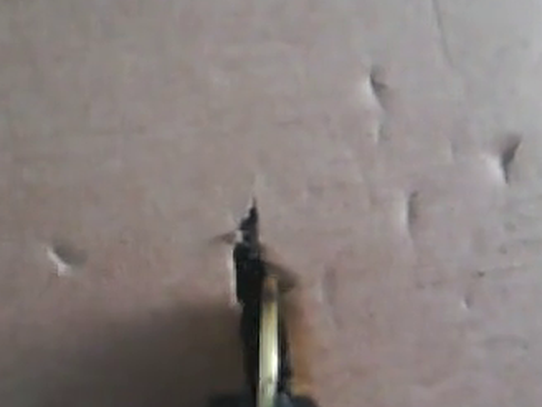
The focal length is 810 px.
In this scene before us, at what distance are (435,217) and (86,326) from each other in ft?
0.206

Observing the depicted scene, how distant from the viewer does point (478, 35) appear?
14.9 centimetres

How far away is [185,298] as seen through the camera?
0.134 meters

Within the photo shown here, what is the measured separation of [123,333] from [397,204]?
0.052 metres

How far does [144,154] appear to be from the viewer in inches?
5.30

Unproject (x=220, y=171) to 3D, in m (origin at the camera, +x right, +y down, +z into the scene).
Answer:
(-0.009, -0.005, 0.137)

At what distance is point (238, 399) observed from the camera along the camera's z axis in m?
0.112

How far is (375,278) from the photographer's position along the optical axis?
141 millimetres

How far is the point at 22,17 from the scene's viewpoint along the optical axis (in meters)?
0.133

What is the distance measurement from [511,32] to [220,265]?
6.8 centimetres

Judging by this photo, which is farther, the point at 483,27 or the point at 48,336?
the point at 483,27

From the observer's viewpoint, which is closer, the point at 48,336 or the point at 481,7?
the point at 48,336

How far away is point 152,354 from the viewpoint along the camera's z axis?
13.2cm

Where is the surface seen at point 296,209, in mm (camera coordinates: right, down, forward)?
(4, 1, 139)

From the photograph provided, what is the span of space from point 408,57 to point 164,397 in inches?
2.86

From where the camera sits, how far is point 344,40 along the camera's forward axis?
0.471ft

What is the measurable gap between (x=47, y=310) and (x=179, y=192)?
0.029m

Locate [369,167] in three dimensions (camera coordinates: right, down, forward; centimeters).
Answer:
(1.7, -0.6, 14.2)

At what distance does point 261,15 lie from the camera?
14.1cm
